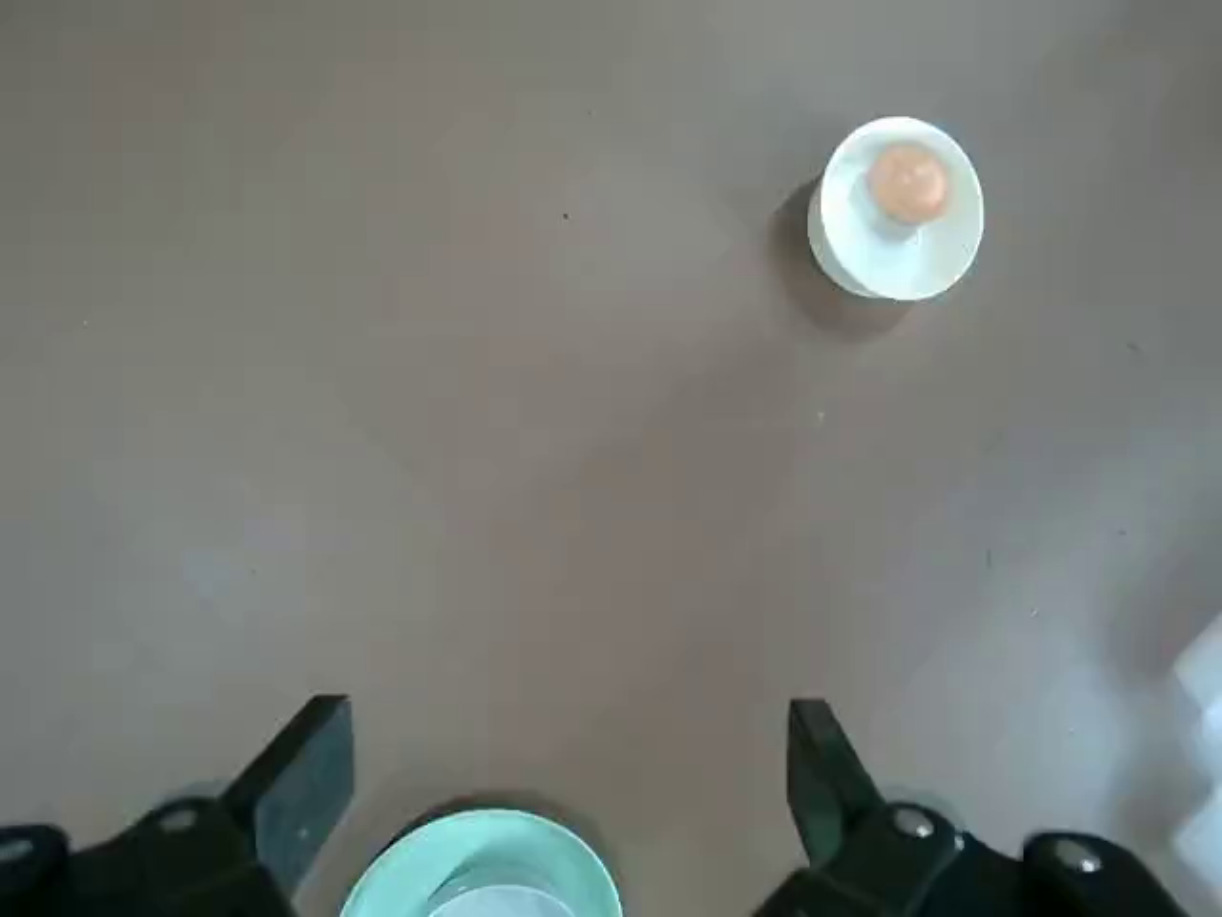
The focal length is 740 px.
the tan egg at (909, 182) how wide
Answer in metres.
0.051m
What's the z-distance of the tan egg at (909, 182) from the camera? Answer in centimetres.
49.2cm
